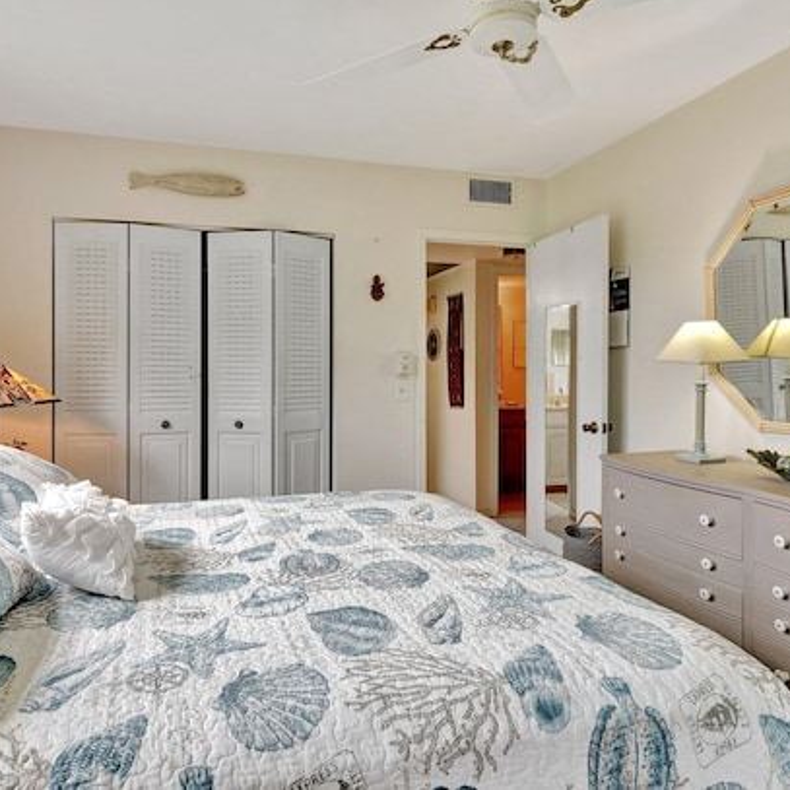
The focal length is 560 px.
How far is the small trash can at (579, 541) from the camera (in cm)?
286.1
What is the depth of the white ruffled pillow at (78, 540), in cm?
127.5
